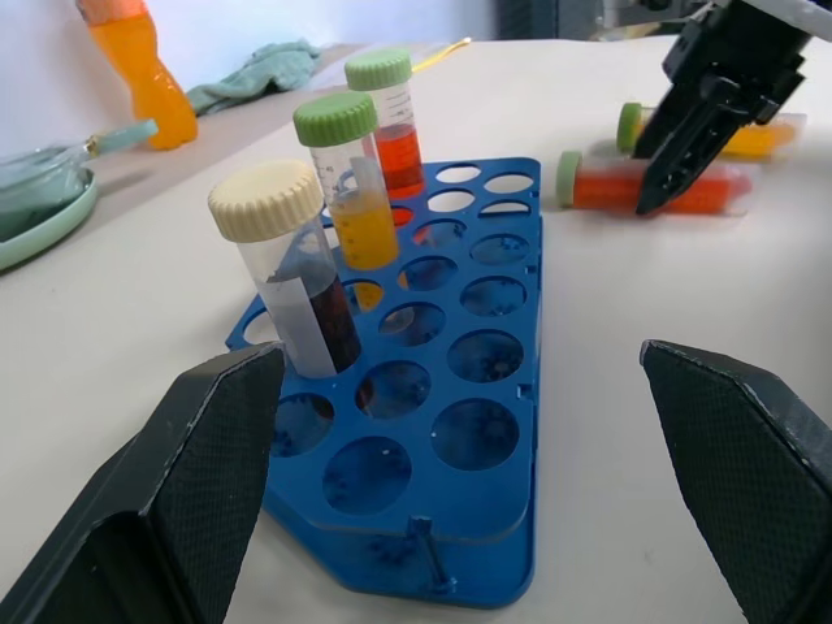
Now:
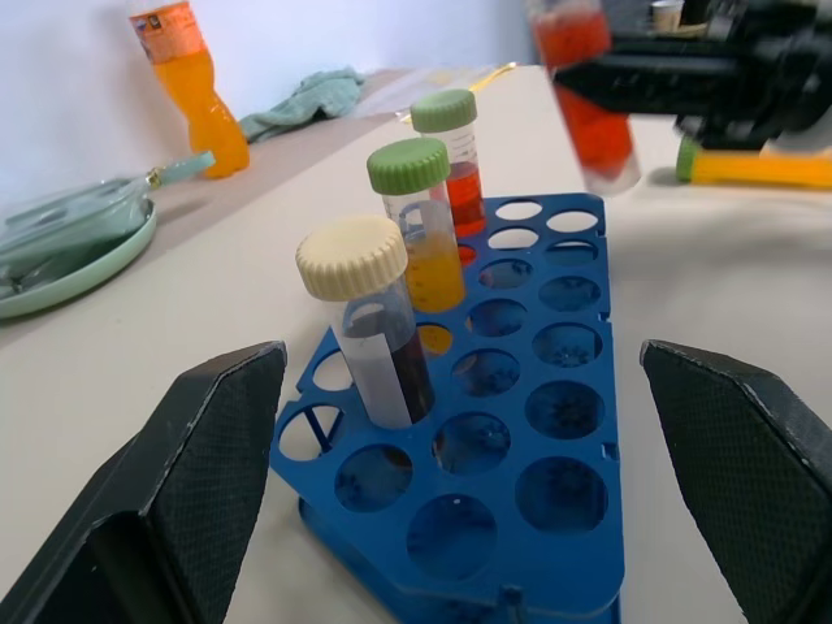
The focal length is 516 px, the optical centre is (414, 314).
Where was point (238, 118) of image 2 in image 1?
[186, 89]
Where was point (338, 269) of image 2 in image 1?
[247, 208]
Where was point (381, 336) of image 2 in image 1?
[298, 280]
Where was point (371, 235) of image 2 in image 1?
[284, 177]
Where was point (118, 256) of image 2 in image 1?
[54, 226]
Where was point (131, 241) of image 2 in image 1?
[68, 210]
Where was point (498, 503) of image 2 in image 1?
[414, 442]
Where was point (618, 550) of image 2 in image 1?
[524, 480]
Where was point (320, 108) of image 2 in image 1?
[272, 80]
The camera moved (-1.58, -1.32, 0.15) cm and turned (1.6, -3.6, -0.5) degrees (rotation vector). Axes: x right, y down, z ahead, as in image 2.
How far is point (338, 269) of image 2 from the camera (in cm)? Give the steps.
Match in image 1: (247, 208)
Lens distortion: small
With the camera's turn undone = (247, 208) rotated by (-1.6, 3.6, 0.5) degrees = (284, 223)
Disparity in x = 284 - 338 = -54 px
Pixels from centre = 284 - 414 = -130 px
Depth = (focal length × move right - pixels from centre × move ahead) / disparity = (516 × (-1.58) - (-130) × 0.15) / (-54) = (-815.28 - (-19.5)) / (-54) = -795.78 / (-54) = 14.7 cm
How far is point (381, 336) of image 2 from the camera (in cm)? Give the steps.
Match in image 1: (298, 280)
Lens distortion: small
With the camera's turn undone = (298, 280) rotated by (-1.6, 3.6, 0.5) degrees = (332, 294)
Disparity in x = 332 - 381 = -49 px
Pixels from centre = 332 - 414 = -82 px
Depth = (focal length × move right - pixels from centre × move ahead) / disparity = (516 × (-1.58) - (-82) × 0.15) / (-49) = (-815.28 - (-12.3)) / (-49) = -802.98 / (-49) = 16.4 cm
